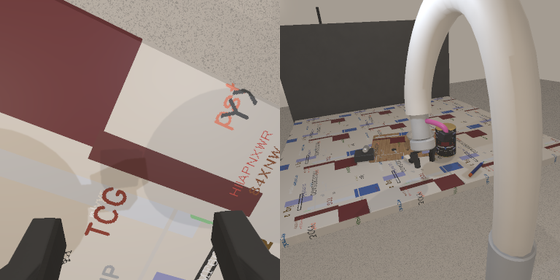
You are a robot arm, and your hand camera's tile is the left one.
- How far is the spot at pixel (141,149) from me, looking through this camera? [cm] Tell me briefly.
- The spot at pixel (141,149) sits 15.9 cm from the camera.
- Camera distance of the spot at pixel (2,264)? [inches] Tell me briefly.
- The distance between the lens and the spot at pixel (2,264) is 6.5 in.
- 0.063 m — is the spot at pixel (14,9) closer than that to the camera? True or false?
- false
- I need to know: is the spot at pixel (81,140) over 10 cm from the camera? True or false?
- true
